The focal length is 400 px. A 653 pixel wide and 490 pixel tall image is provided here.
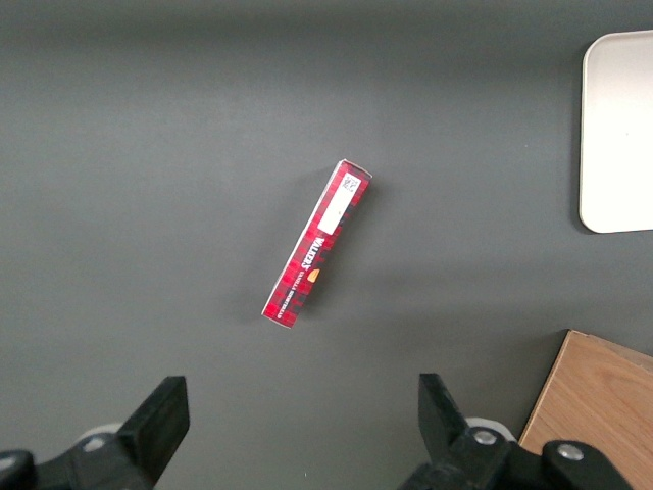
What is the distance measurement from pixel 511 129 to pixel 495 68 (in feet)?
0.27

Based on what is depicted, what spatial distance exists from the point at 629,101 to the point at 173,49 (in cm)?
60.6

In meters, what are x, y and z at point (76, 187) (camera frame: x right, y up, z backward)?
(-0.344, 0.086, -0.534)

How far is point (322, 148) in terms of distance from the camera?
529 millimetres

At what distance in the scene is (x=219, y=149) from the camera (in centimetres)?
52.9

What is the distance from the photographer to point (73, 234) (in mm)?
544

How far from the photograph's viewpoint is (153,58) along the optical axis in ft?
1.67

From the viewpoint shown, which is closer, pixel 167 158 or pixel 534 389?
pixel 167 158

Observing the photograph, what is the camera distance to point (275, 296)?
52.1 cm

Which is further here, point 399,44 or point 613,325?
point 613,325

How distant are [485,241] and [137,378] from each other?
543 millimetres

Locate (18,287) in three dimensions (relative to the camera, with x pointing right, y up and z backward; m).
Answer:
(-0.437, -0.052, -0.554)

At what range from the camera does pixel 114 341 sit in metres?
0.57

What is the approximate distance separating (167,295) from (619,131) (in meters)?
0.66

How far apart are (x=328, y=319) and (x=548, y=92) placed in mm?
429

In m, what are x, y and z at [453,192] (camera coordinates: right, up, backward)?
(0.170, 0.079, -0.542)

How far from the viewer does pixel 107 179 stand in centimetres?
53.3

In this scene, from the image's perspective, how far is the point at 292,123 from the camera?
52.5 centimetres

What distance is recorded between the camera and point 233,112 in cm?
52.2

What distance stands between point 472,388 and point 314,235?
0.35 metres
